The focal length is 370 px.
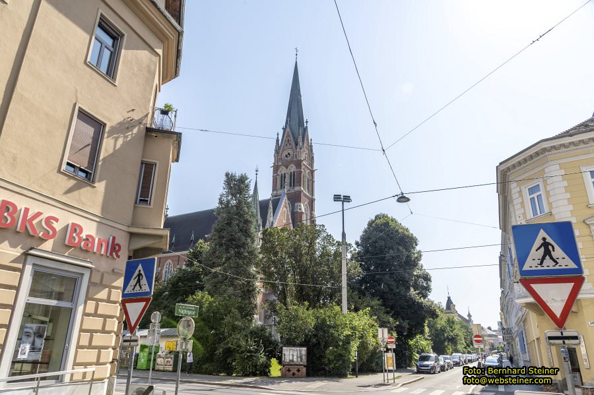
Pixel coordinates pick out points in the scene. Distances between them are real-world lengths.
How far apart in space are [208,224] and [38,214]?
53.7 m

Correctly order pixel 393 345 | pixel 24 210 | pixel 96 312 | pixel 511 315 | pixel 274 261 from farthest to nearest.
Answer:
1. pixel 511 315
2. pixel 274 261
3. pixel 393 345
4. pixel 96 312
5. pixel 24 210

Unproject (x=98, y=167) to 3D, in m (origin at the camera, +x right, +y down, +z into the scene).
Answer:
(-4.70, -0.70, 8.80)

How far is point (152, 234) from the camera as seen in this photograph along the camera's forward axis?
9664 mm

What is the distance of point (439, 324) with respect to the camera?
73125 mm

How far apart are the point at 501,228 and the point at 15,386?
1164 inches

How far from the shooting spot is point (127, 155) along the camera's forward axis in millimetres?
9719

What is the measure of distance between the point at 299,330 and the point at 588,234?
50.3ft

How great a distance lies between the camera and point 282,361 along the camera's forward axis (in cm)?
2175

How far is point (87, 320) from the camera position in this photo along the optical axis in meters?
8.09

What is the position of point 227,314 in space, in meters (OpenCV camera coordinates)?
(-4.60, 7.75, 24.59)

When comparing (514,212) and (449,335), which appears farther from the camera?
(449,335)

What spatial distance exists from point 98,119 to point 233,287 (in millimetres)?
23837

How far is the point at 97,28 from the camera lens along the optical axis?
9273mm

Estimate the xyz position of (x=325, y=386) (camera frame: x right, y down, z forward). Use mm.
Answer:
(1327, 8959, 17625)

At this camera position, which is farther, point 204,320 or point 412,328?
point 412,328

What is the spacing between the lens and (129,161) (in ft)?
32.1

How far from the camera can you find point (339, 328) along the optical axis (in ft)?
73.9

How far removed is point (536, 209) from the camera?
18234 millimetres

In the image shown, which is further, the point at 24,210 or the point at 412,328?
the point at 412,328

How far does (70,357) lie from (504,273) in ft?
161

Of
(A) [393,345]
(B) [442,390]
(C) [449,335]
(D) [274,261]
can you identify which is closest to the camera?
(B) [442,390]

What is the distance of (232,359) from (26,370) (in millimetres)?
17023
